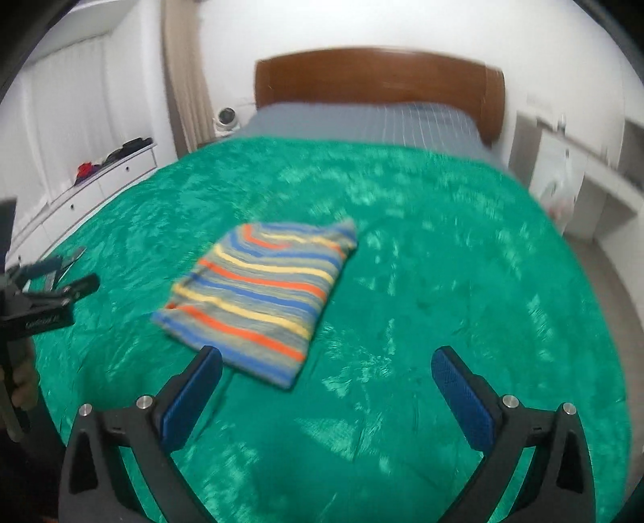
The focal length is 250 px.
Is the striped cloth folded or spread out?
Folded up

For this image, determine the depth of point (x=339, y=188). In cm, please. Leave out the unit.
54.0

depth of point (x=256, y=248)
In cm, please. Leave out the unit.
35.1

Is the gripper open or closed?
The gripper is open, with its two jaws well apart.

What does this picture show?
A gripper with blue-padded jaws is held over a bed with a green cover, where a striped cloth lies, in a bedroom with a brown headboard and white furniture.

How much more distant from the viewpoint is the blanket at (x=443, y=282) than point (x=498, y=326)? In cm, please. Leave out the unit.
5.6

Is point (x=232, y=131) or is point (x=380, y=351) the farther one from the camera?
point (x=232, y=131)

